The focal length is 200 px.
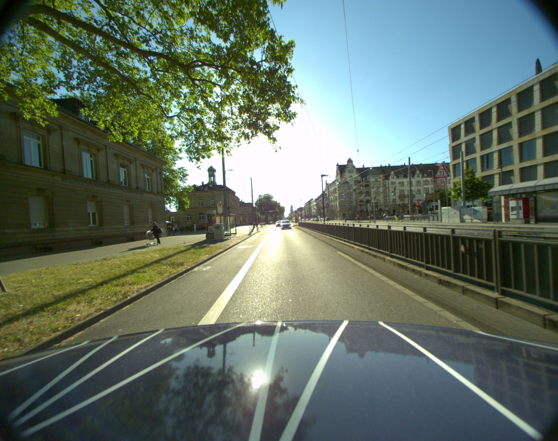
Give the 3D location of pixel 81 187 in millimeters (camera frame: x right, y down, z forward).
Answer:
(-15051, -2635, 14847)

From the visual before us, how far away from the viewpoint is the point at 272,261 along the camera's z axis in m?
7.84

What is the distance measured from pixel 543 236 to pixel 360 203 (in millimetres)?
71912

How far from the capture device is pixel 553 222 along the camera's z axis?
13081 millimetres

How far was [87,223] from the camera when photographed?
597 inches

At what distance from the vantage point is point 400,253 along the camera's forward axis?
16.8 feet

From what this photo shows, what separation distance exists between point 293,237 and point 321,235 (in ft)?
9.55

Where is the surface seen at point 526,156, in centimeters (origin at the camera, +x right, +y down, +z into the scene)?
(3588, -960, 2860)

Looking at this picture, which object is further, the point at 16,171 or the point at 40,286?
the point at 16,171

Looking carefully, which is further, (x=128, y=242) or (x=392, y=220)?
(x=392, y=220)

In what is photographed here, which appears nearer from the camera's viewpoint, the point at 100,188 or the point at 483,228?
the point at 483,228

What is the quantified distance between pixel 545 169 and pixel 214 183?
67.0 m

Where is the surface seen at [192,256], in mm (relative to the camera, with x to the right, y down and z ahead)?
(-4280, 1661, 9597)

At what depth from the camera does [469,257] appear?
3230 mm

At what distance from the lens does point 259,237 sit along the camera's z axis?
20.6m

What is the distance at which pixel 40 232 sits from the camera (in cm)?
1224

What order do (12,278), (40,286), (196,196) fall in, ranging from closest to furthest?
(40,286), (12,278), (196,196)

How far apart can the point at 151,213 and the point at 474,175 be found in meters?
45.7

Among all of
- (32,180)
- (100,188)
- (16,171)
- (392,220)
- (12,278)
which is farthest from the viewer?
(392,220)

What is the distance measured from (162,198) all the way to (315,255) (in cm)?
2369

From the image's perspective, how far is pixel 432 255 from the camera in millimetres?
4004

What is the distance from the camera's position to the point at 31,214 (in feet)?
39.3

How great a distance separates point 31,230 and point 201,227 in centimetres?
3974
